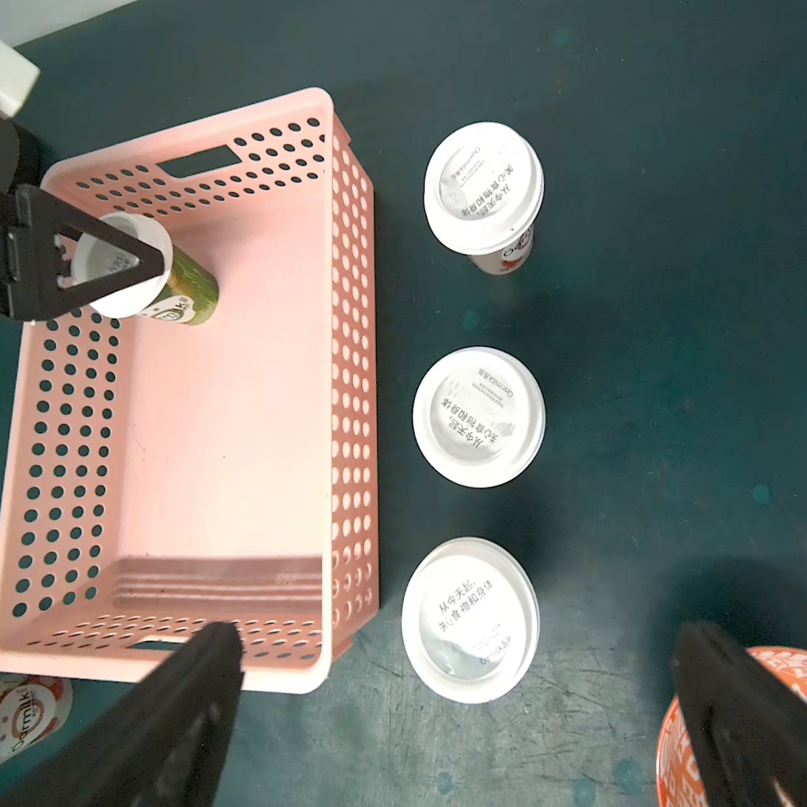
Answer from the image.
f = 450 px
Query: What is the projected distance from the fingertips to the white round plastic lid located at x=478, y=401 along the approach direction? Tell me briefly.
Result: Estimated 16.0 cm.
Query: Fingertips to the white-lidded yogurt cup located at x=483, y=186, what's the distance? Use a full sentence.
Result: The fingertips are 24.3 cm from the white-lidded yogurt cup located at x=483, y=186.
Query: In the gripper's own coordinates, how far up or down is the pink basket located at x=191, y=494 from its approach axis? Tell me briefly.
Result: Shift 14.5 cm down.
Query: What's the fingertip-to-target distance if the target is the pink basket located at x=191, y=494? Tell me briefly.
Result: Looks like 34.6 cm.
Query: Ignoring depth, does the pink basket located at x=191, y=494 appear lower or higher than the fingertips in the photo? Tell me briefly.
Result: The pink basket located at x=191, y=494 is higher in the photo.
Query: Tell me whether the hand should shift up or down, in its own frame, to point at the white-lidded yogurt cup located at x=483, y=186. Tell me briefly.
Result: You'd move up.
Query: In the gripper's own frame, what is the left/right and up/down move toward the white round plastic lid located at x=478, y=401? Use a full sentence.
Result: It's 1.6 cm right and 2.7 cm down in the gripper's frame.
